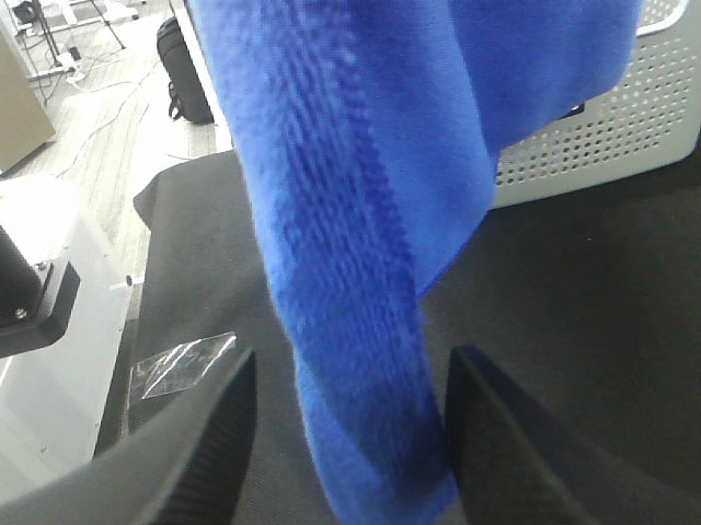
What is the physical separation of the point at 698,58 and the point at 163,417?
1.327ft

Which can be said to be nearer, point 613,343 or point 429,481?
point 429,481

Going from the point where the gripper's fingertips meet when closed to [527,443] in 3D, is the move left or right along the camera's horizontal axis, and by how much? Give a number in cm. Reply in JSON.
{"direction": "right", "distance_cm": 2.5}

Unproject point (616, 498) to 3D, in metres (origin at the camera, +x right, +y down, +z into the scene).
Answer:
(0.031, 0.030, 0.065)

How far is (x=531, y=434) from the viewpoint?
8.2cm

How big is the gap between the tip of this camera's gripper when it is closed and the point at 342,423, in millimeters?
16

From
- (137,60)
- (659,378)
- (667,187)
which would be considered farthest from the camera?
(137,60)

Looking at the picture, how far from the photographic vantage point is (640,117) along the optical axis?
39.2cm

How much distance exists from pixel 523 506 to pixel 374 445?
35 millimetres

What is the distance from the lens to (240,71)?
0.283 ft

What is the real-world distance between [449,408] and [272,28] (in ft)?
0.271

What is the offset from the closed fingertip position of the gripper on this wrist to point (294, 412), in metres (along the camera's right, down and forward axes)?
(-0.037, 0.078, 0.235)

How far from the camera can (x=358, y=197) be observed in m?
0.092

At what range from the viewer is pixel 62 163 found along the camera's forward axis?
6.970ft

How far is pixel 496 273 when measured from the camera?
39.8cm

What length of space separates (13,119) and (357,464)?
2370 mm

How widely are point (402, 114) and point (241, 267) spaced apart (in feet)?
1.220

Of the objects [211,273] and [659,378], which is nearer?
[659,378]

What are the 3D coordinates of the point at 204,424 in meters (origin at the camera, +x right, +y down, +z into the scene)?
(-0.022, 0.028, 0.084)

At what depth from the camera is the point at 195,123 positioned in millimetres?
2109

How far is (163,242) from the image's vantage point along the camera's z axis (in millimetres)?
513

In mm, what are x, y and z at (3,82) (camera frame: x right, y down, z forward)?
(-1270, -591, 2025)

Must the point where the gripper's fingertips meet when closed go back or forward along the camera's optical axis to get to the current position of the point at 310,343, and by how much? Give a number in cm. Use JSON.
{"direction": "back", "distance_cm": 2.3}

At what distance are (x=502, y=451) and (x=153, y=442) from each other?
2.07 inches

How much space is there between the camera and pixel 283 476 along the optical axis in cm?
32.8

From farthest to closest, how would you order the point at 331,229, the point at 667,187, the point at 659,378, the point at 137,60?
the point at 137,60, the point at 667,187, the point at 659,378, the point at 331,229

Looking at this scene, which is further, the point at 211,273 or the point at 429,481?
the point at 211,273
